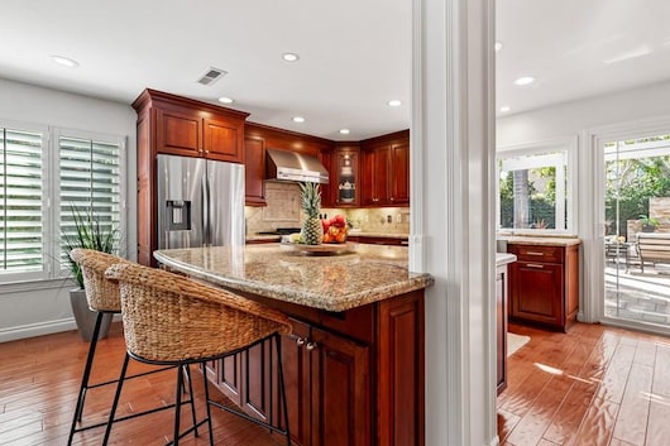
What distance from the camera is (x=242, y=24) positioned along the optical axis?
7.50 feet

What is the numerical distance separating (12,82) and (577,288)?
6.08m

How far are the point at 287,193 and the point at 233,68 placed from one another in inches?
101

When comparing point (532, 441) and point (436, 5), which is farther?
point (532, 441)

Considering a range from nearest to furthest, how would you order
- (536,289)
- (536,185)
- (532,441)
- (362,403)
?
1. (362,403)
2. (532,441)
3. (536,289)
4. (536,185)

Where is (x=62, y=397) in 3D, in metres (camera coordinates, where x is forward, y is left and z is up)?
(2.28, 1.76, -1.13)

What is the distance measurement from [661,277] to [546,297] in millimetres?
1254

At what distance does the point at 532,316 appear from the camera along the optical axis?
11.3 ft

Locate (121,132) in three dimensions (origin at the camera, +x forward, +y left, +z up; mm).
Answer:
(3866, 2368, 1019)

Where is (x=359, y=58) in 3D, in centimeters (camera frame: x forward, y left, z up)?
(274, -21, 135)

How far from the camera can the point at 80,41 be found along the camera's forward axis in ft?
8.31

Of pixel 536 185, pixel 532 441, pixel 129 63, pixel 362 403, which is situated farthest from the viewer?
pixel 536 185

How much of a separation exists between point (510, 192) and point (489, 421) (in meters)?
3.53

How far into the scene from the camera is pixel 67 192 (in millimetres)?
3579

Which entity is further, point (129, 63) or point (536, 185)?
point (536, 185)

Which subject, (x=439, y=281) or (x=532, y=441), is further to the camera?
(x=532, y=441)

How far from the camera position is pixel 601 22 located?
2131 mm

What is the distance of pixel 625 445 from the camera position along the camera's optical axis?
63.7 inches

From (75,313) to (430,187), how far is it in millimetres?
3564

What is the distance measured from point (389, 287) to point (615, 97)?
3799 mm

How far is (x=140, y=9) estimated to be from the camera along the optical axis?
2140mm

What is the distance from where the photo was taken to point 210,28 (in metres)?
2.34

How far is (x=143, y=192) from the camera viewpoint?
3.70 metres
